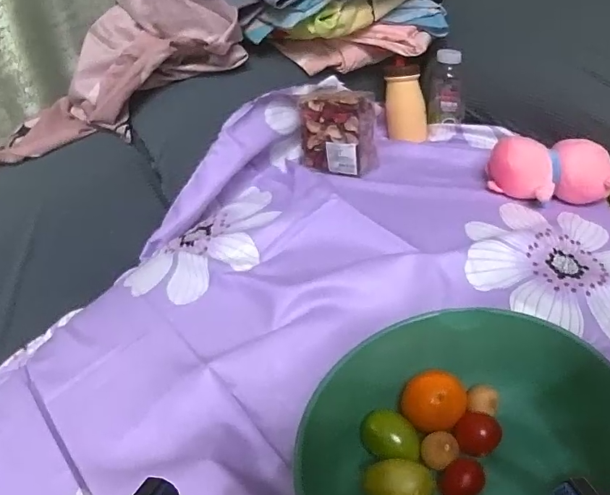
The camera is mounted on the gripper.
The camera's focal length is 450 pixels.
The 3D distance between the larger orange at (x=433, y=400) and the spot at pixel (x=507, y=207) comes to 34.4 centimeters.
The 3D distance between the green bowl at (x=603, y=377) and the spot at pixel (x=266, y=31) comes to 61.6 centimeters.
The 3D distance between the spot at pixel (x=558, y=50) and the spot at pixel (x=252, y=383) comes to 66.1 centimeters.
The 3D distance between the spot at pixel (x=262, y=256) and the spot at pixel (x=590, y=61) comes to 57.3 centimeters.
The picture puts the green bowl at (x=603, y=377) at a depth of 21.9 centimeters.
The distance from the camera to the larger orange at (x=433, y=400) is 27.5 centimeters.
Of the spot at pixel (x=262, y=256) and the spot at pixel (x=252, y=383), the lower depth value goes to the spot at pixel (x=252, y=383).
